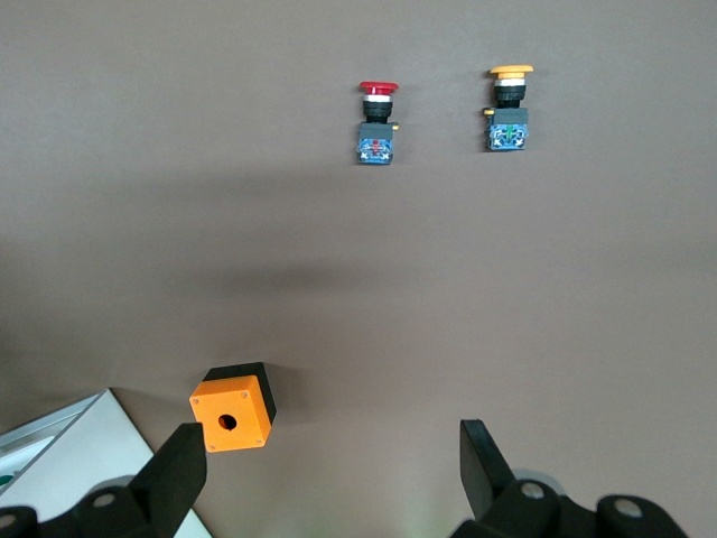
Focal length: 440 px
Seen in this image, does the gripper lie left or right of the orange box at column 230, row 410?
right

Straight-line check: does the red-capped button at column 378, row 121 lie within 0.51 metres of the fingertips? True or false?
true

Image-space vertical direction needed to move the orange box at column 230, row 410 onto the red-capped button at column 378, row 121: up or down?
up

